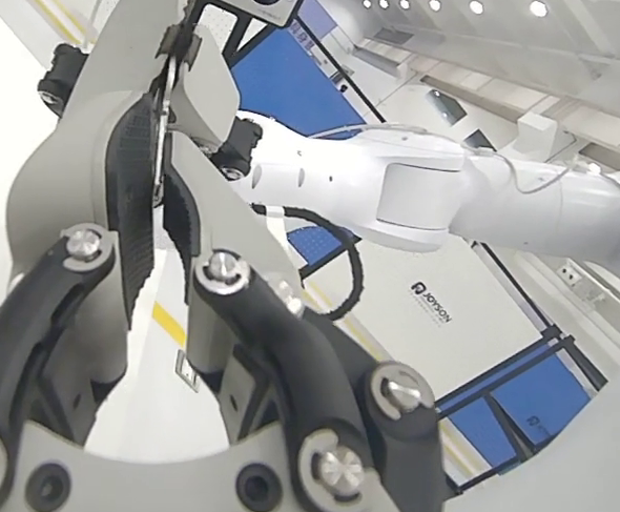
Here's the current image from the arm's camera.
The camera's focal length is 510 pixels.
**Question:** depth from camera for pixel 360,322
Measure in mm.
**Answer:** About 4165 mm.

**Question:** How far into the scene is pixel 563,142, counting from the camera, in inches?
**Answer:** About 295.8 in.

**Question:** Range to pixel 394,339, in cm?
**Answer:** About 427.1 cm.

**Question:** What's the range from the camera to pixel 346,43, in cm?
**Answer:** About 753.4 cm.

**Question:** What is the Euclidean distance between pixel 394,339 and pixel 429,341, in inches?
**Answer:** About 10.1 in.

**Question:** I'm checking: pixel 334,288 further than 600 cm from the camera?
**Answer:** Nope.

